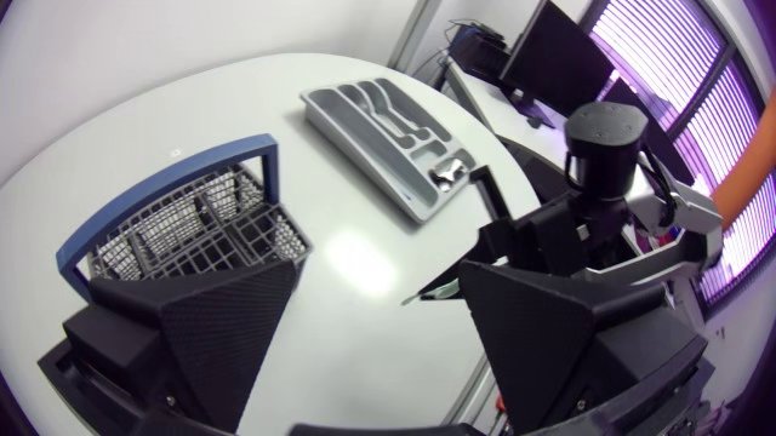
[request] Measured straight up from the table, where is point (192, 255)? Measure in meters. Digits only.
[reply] 0.119
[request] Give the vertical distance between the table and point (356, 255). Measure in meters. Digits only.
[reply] 0.000
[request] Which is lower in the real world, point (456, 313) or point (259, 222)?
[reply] point (456, 313)
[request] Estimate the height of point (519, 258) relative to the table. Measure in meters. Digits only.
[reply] 0.232
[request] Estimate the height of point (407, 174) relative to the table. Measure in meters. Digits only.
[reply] 0.019
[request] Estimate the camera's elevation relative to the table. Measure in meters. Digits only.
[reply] 0.360
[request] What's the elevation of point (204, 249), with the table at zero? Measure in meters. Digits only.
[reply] 0.119
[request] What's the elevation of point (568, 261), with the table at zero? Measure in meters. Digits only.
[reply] 0.278
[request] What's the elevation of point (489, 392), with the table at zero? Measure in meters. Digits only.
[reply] 0.028
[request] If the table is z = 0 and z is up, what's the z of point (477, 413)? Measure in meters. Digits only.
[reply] 0.022
